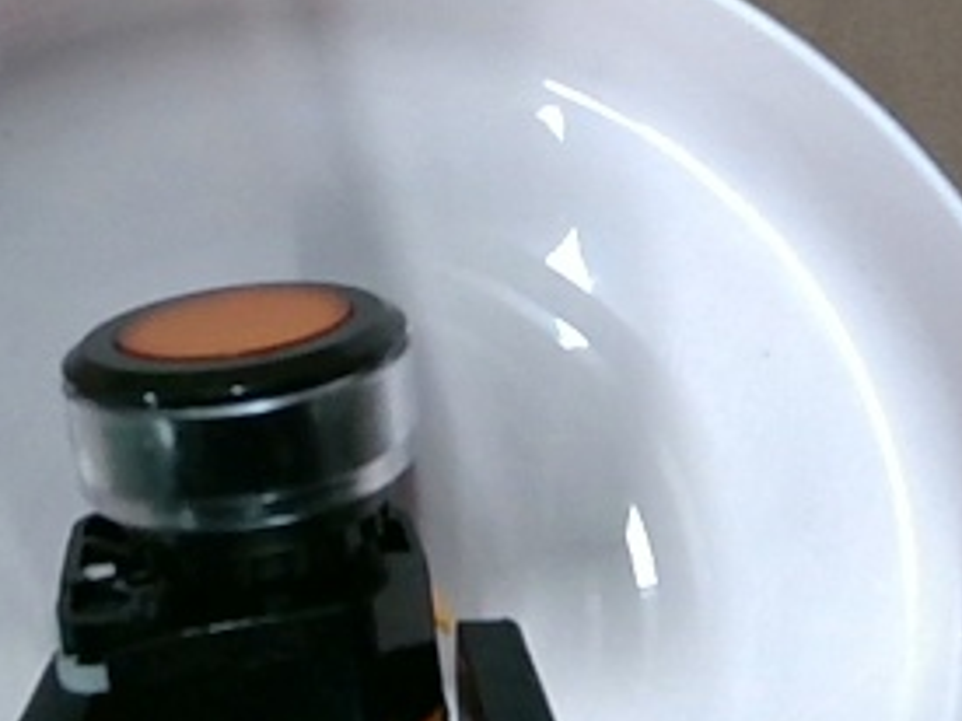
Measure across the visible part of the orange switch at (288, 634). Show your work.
Physical span ≈ 3.4 cm
Opposite edges: (74, 665), (430, 615)
Apparent span = √((430 − 74)² + (665 − 615)²) = 359 px
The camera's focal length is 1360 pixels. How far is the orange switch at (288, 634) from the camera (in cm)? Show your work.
Depth = focal length × physical span ÷ apparent span = 1360 × 3.4 ÷ 359 = 12.9 cm
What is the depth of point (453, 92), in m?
0.157
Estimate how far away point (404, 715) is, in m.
0.132
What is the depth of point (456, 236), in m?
0.160
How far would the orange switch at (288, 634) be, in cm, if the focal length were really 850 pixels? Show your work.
Depth = focal length × physical span ÷ apparent span = 850 × 3.4 ÷ 359 = 8.1 cm
